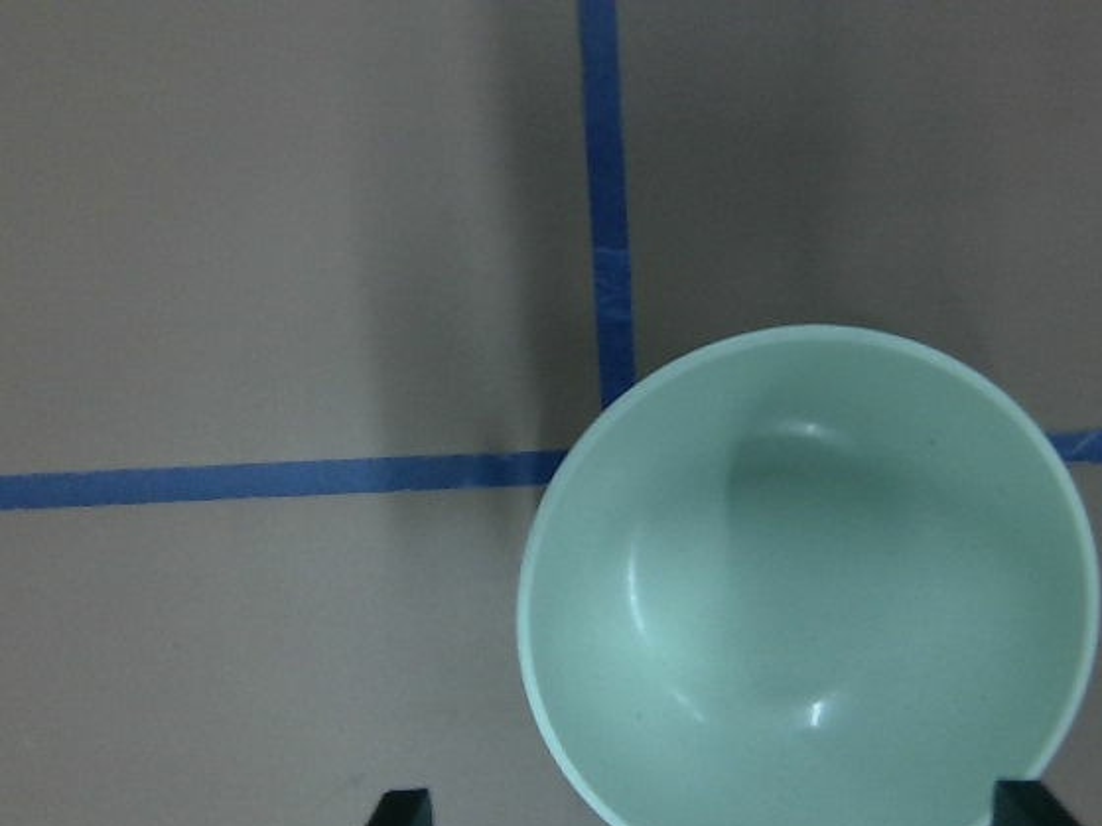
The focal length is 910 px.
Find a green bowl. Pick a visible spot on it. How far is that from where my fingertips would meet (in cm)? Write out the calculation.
Where the fingertips would meet: pixel (707, 804), depth: about 16.0 cm
Green bowl: pixel (809, 602), depth: about 25.6 cm
Forward = object depth - fingertip depth = 25.6 - 16.0 = 9.6 cm
Right of the fingertips: about 3.6 cm
Down from the fingertips: about -2.2 cm
Straight-line distance = sqrt(forward^2 + right^2 + down^2) = sqrt(9.6^2 + 3.6^2 + (-2.2)^2) = 10.5 cm
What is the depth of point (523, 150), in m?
0.243
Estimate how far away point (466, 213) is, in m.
0.244
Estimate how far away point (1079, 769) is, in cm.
27.8
